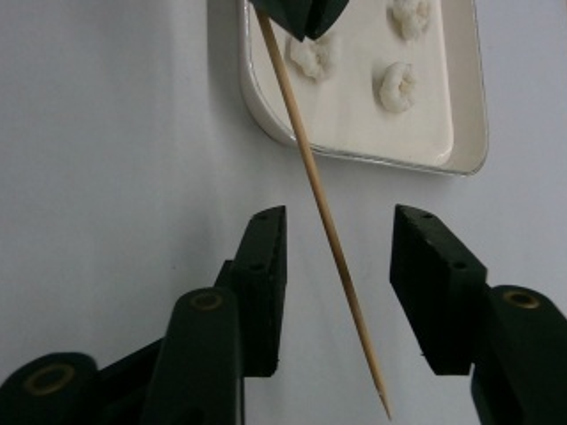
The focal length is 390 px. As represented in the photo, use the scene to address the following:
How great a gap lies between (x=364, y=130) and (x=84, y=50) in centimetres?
11.0

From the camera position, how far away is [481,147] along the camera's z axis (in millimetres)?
202

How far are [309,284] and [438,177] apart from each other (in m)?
0.11

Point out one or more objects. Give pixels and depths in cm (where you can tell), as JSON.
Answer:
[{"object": "skewer", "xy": [323, 208]}, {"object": "white tray", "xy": [465, 107], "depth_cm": 21.1}]

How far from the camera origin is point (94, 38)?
0.12 m

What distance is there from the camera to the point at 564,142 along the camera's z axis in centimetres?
31.9

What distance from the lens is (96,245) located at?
108 millimetres

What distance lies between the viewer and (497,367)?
0.06 meters

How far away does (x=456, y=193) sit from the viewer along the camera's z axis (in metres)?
0.21

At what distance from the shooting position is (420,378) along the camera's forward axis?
0.18 metres

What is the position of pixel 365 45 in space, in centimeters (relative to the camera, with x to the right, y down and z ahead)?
(3.9, -7.9, 18.0)

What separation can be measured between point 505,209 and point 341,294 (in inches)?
6.13

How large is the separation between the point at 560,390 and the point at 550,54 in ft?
1.26

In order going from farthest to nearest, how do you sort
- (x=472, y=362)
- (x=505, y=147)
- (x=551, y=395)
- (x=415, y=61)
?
(x=505, y=147)
(x=415, y=61)
(x=472, y=362)
(x=551, y=395)

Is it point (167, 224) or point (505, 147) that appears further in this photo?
point (505, 147)

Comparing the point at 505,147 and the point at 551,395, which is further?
the point at 505,147

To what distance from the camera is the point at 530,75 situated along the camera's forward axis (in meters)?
0.29

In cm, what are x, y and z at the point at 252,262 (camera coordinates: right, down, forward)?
(-0.6, 0.9, 7.2)
